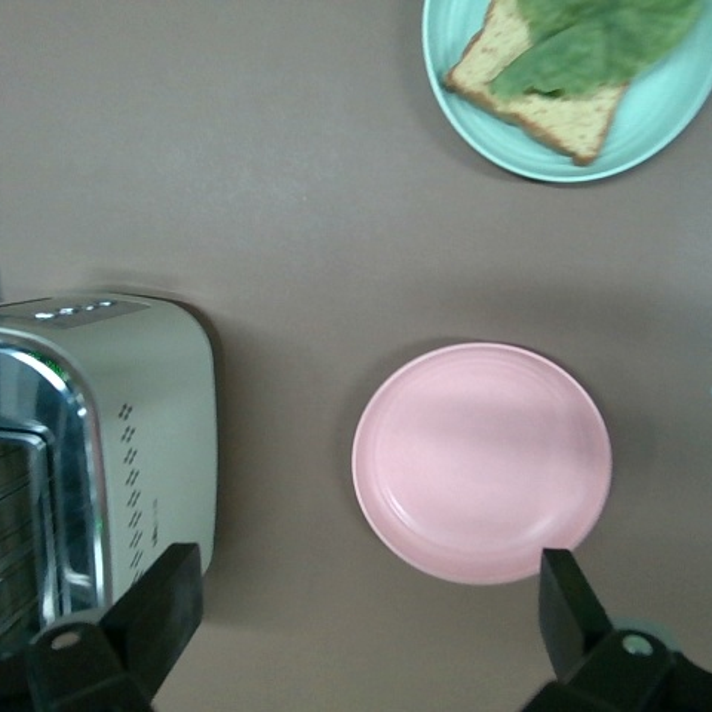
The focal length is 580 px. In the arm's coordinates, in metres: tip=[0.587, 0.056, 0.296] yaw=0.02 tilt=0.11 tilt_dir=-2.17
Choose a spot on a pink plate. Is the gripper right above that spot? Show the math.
Pink plate: at (481, 466)
Where the gripper would land: (417, 377)
Offset right in the image ≈ 0.050 m
Offset up in the image ≈ -0.075 m
Image right, in the arm's axes = (cos(yaw), sin(yaw)) = (cos(0.02), sin(0.02)) = (1.000, 0.020)
Image up, in the arm's axes = (-sin(yaw), cos(yaw)) = (-0.020, 1.000)
Move = offset right × image right + offset up × image up = 0.050 × (1.000, 0.020) + (-0.075) × (-0.020, 1.000) = (0.052, -0.074) m
New position = tip + move = (0.587, 0.056) + (0.052, -0.074) = (0.639, -0.018) m
Distance to move = √(0.052² + (-0.074)²) = 0.090 m
Lined up (within 0.02 m)? 0.090 ≥ 0.02, so no
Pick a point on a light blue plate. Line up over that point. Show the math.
Light blue plate: at (665, 97)
Where the gripper would land: (417, 377)
Offset right in the image ≈ 0.174 m
Offset up in the image ≈ 0.199 m
Image right, in the arm's axes = (cos(yaw), sin(yaw)) = (cos(0.02), sin(0.02)) = (1.000, 0.020)
Image up, in the arm's axes = (-sin(yaw), cos(yaw)) = (-0.020, 1.000)
Move = offset right × image right + offset up × image up = 0.174 × (1.000, 0.020) + 0.199 × (-0.020, 1.000) = (0.170, 0.202) m
New position = tip + move = (0.587, 0.056) + (0.170, 0.202) = (0.757, 0.258) m
Distance to move = √(0.170² + 0.202²) = 0.264 m
Lined up before the move (within 0.02 m)? 0.264 ≥ 0.02, so no
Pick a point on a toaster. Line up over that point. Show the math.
Toaster: at (71, 401)
Where the gripper would land: (417, 377)
Offset right in the image ≈ -0.168 m
Offset up in the image ≈ 0.022 m, ignoring height (the point only appears below the landing spot because of the viewpoint)
Image right, in the arm's axes = (cos(yaw), sin(yaw)) = (cos(0.02), sin(0.02)) = (1.000, 0.020)
Image up, in the arm's axes = (-sin(yaw), cos(yaw)) = (-0.020, 1.000)
Move = offset right × image right + offset up × image up = -0.168 × (1.000, 0.020) + 0.022 × (-0.020, 1.000) = (-0.168, 0.019) m
New position = tip + move = (0.587, 0.056) + (-0.168, 0.019) = (0.419, 0.075) m
Distance to move = √((-0.168)² + 0.019²) = 0.169 m
Lined up before the move (within 0.02 m)? 0.169 ≥ 0.02, so no
